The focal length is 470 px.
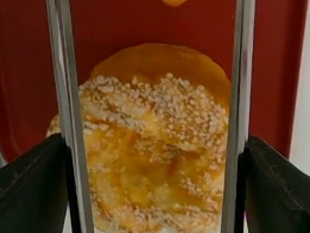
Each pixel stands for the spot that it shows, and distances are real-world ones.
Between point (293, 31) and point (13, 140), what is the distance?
22.9cm

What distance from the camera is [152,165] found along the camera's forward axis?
11.97 inches

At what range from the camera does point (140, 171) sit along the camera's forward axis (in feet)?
0.987

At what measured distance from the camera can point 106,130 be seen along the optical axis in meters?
0.272

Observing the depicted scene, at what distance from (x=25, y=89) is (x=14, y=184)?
10.15 inches

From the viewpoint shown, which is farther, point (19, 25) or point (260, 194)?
point (19, 25)

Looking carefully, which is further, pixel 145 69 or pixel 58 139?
pixel 145 69

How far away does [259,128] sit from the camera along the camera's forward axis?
1.108ft

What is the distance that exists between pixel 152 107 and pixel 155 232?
0.089 metres

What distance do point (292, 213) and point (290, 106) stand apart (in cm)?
24.8

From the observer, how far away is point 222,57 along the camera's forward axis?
315 mm

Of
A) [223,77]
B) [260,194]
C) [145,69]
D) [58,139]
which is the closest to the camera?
[260,194]

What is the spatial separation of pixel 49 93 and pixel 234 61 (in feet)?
0.462

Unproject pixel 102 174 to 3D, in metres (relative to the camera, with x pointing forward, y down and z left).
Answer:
(0.285, 0.034, 0.031)

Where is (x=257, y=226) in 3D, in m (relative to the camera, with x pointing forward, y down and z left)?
(0.123, 0.029, -0.027)

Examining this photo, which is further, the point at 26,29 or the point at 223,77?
the point at 26,29

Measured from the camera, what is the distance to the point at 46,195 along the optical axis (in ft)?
0.417

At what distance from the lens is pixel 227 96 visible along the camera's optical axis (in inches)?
10.90

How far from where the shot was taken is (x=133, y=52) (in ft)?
1.019

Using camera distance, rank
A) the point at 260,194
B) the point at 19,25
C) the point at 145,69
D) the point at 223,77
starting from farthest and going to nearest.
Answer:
1. the point at 19,25
2. the point at 223,77
3. the point at 145,69
4. the point at 260,194

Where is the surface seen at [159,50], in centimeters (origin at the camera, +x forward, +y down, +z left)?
(30.9, -4.4, -0.3)

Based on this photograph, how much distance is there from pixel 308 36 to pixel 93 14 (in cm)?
14.6

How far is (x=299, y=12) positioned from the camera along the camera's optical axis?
293 mm
